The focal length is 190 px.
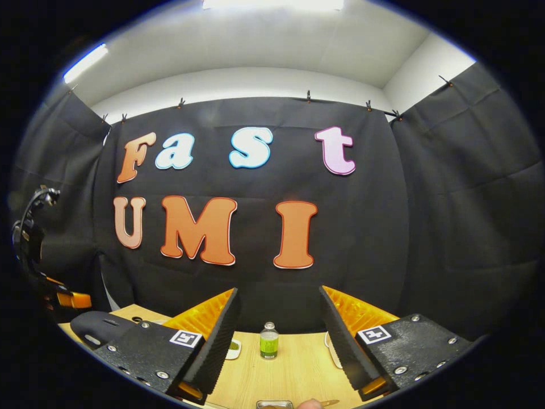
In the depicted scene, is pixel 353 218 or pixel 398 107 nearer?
pixel 353 218

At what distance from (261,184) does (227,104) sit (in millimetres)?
597

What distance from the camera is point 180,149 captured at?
0.79m

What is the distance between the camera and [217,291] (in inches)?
26.05

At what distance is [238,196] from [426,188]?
0.89 m

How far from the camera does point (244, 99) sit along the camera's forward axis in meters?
0.88

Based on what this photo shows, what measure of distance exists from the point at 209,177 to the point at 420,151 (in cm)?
108.0

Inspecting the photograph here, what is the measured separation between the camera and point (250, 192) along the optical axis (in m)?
0.74

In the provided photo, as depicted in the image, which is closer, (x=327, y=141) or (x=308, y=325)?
(x=308, y=325)

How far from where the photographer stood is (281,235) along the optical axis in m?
0.70

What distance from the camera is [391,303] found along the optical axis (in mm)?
615

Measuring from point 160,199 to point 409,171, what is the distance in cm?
127.5

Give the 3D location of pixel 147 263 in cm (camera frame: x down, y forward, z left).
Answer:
(31.7, 68.1, 60.9)

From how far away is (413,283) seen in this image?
0.58 m

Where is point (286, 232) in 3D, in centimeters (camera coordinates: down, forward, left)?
(12.3, 70.3, -5.5)

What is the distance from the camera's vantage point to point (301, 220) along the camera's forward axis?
713mm

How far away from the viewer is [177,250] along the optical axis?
68.9 cm

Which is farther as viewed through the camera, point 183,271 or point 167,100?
point 167,100

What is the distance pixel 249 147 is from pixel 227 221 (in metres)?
0.38

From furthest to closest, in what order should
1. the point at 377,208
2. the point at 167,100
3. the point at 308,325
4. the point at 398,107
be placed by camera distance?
the point at 398,107, the point at 167,100, the point at 377,208, the point at 308,325

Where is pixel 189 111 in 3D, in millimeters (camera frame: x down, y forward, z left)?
(-617, 849, 483)

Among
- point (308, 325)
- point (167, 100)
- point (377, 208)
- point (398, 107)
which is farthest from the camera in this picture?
point (398, 107)

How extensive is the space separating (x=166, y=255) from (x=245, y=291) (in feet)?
1.31
